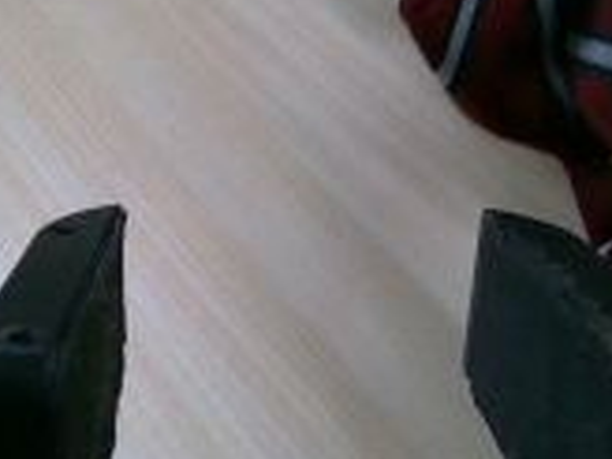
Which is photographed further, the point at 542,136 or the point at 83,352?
the point at 542,136

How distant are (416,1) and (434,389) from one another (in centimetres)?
8.1

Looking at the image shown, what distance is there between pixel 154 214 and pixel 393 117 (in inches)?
2.26

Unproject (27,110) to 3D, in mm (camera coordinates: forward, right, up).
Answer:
(191, -68, 29)

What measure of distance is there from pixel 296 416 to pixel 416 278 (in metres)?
0.038

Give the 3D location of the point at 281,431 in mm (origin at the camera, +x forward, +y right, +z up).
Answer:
(167, -5, -41)

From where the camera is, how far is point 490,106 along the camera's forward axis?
144 mm

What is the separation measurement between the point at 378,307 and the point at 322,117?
0.146ft

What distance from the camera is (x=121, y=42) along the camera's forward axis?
19.3 centimetres

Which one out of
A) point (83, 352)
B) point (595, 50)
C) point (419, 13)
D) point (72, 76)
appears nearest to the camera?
point (83, 352)

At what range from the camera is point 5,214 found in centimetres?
18.4

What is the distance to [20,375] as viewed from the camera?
0.068 metres

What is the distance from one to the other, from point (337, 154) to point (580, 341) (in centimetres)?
10.8

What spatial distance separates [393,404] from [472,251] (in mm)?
35

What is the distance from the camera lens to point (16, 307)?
7.6 centimetres

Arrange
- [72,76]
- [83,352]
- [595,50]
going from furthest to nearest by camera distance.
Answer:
1. [72,76]
2. [595,50]
3. [83,352]

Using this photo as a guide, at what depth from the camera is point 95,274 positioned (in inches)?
3.35

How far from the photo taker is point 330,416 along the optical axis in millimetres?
167

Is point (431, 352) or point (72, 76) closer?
point (431, 352)

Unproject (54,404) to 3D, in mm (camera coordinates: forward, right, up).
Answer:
(69, -22, -15)

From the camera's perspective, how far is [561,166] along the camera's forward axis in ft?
0.573

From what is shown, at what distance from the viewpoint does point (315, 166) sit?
0.180m

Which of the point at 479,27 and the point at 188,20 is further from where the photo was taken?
the point at 188,20
